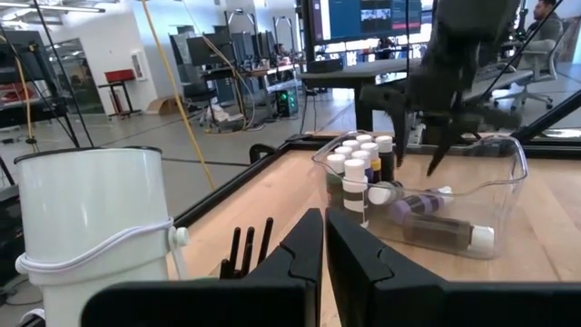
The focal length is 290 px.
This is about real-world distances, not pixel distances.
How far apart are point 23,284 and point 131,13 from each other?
5409 mm

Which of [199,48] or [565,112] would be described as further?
[199,48]

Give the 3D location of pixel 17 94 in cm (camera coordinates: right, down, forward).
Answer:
(-199.9, -52.6, 211.6)

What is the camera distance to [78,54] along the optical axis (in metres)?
5.52

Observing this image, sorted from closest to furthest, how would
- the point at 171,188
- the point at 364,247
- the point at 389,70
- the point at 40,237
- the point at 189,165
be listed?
the point at 364,247 < the point at 40,237 < the point at 389,70 < the point at 171,188 < the point at 189,165

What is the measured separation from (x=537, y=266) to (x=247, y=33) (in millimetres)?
5045

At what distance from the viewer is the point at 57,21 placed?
5328mm

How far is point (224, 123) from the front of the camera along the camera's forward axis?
15.850 ft

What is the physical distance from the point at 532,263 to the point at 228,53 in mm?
4792

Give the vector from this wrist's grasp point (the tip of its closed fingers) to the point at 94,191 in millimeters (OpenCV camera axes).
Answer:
(-155, -1, 104)

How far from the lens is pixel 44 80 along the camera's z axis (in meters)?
2.15

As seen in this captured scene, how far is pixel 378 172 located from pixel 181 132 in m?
4.92

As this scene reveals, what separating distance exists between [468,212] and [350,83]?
957 millimetres

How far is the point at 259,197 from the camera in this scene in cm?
57.0

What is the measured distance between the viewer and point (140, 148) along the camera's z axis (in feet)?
0.80

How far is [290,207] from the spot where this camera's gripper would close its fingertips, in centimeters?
41.4

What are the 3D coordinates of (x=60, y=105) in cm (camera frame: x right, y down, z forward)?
(-181.9, -47.5, 227.6)

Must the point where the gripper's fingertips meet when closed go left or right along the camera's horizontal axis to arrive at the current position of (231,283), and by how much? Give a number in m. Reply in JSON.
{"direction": "left", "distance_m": 0.018}

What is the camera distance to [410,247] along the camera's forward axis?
14.81 inches

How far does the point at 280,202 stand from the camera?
0.54 metres

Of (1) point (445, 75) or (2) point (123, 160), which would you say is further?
(1) point (445, 75)

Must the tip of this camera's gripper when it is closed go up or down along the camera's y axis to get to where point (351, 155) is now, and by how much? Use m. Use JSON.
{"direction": "up", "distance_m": 0.034}

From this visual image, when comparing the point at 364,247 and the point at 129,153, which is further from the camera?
the point at 129,153

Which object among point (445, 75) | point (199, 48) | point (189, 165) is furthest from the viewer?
point (199, 48)

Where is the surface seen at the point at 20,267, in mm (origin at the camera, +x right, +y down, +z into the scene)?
(-204, 76, 219)

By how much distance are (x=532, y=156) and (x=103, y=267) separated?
73.8 cm

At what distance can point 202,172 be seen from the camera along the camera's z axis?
3.11 metres
